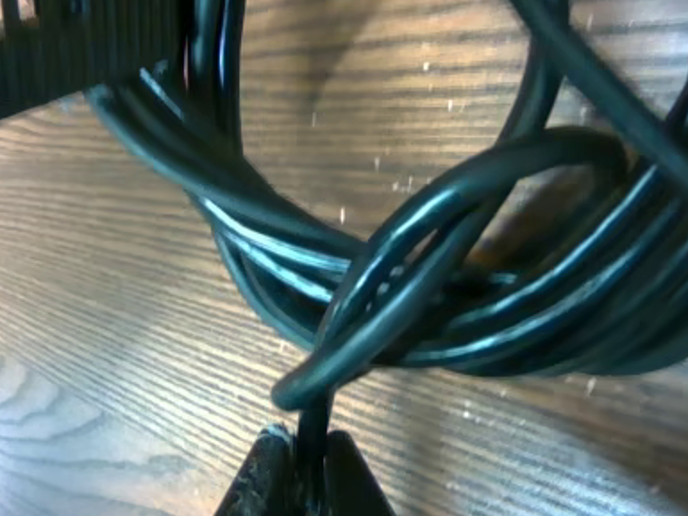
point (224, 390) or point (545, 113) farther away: point (224, 390)
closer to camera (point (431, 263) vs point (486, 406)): point (431, 263)
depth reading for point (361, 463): 7.9 cm
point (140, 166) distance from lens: 17.9 cm
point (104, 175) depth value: 19.4 cm
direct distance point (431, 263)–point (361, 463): 2.9 cm
